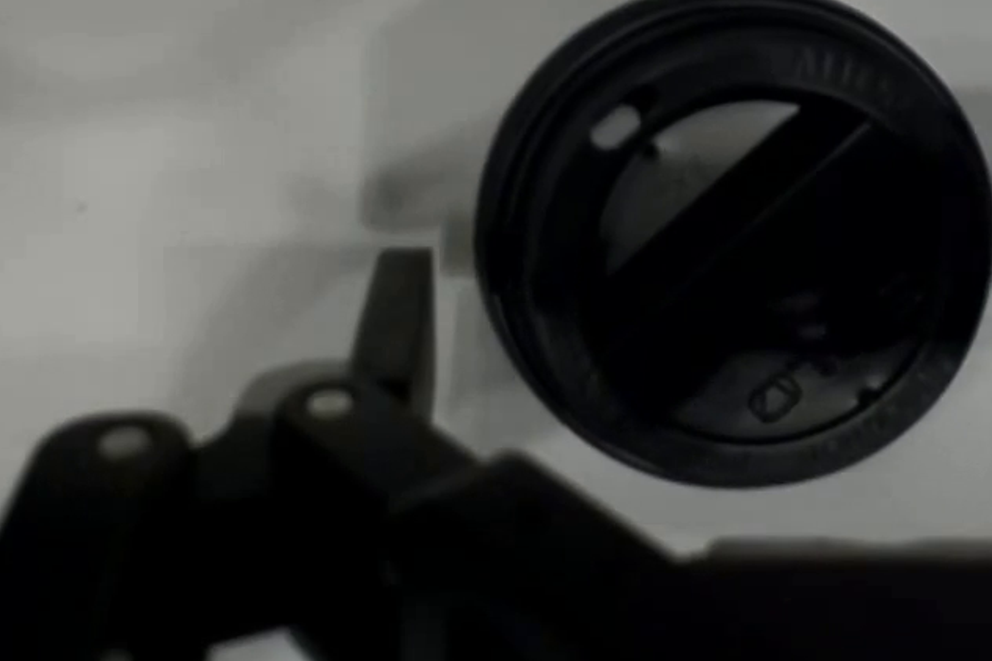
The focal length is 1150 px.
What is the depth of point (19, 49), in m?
0.168
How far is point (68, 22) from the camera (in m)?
0.167
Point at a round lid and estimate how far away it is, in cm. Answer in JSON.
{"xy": [733, 236], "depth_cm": 15.8}
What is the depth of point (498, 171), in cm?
15.6
